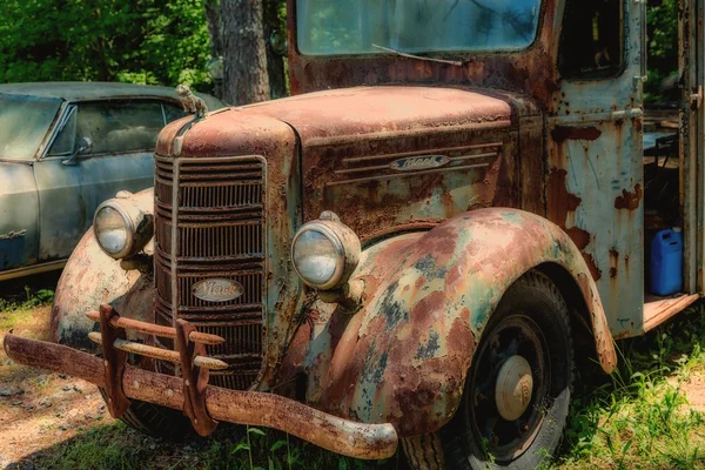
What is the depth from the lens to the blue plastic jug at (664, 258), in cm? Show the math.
Opposite edges: (666, 229), (666, 296)
Real span parallel to the image plane ~ 35.6 cm
Apparent span = 296 - 229 = 67 px
Focal length ~ 930 px
Depth = focal length * real span / apparent span = 930 * 35.6 / 67 = 494.1 cm
